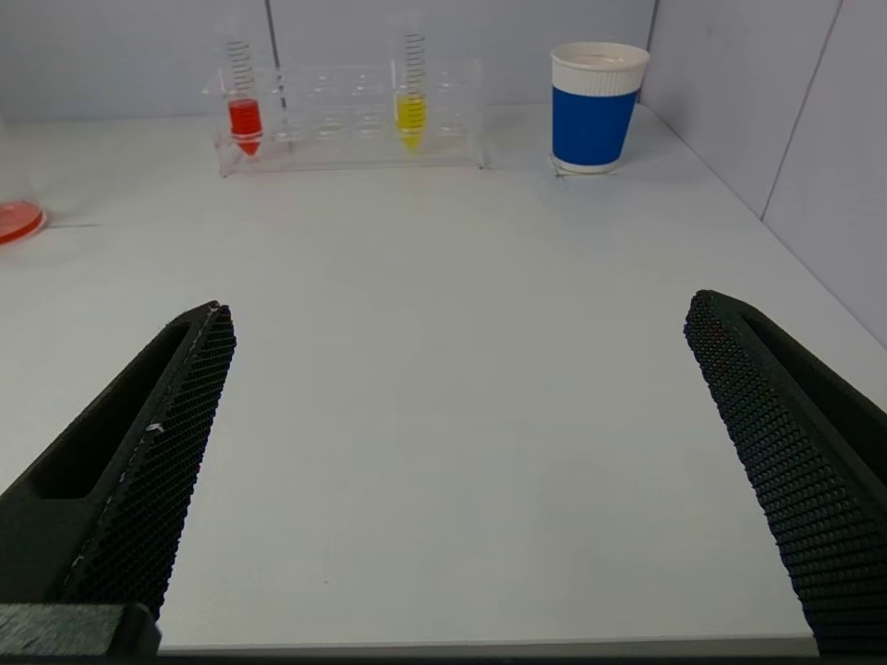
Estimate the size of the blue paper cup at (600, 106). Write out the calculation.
True size ≈ 11.0 cm
Endpoints: (600, 42), (600, 172)
Size in pixels = 172 - 42 = 130 px
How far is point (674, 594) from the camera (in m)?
0.222
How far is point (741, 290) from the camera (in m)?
0.377
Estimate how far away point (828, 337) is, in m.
0.338
